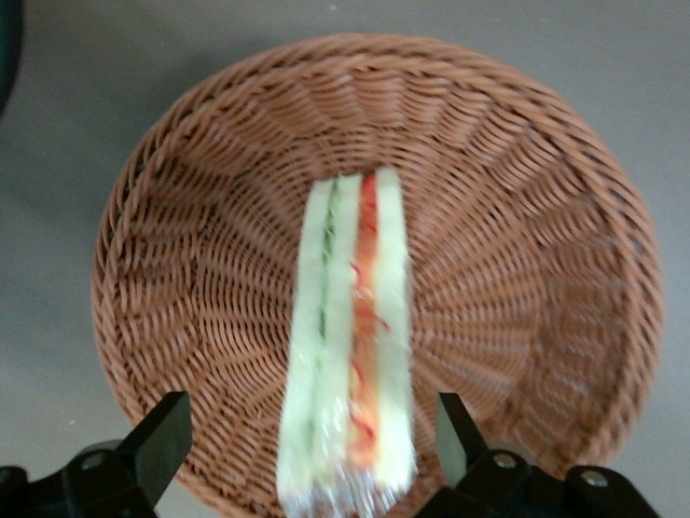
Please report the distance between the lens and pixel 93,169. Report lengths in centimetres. Close to 26.0 cm.
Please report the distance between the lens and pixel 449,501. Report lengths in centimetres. Close to 8.4 cm.
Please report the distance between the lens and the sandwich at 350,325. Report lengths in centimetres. Close to 17.2 cm.
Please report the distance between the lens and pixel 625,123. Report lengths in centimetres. Close to 22.8 cm.
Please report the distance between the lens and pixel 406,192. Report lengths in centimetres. Close to 23.5 cm.
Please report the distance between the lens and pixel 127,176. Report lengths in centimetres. Close to 20.7 cm.
